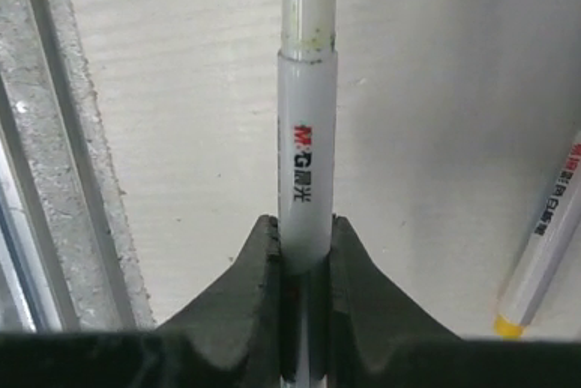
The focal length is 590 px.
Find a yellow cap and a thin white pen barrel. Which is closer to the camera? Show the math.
Yellow cap: pixel (502, 327), depth ~ 18.5 cm
Thin white pen barrel: pixel (308, 57), depth ~ 9.9 cm
Comparison: 9.9 < 18.5
Closer: thin white pen barrel
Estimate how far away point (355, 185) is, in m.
0.19
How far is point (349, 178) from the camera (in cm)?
18.6
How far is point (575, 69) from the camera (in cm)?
15.6
